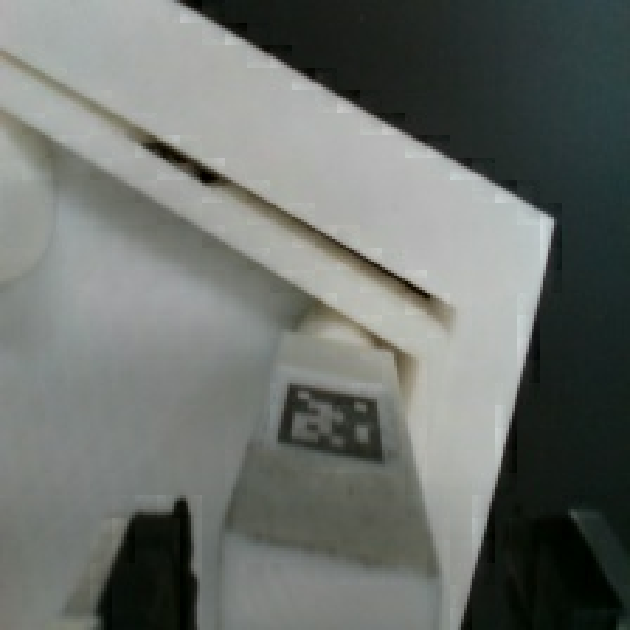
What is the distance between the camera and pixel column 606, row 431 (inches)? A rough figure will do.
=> ~6 inches.
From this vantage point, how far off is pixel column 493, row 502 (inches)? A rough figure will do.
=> ~6 inches.
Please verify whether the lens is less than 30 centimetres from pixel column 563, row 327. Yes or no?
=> Yes.
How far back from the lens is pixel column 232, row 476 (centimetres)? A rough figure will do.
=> ~16 centimetres.
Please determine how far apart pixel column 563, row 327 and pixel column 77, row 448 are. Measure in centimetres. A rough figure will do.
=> ~17 centimetres.
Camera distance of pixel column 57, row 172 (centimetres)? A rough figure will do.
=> ~15 centimetres.
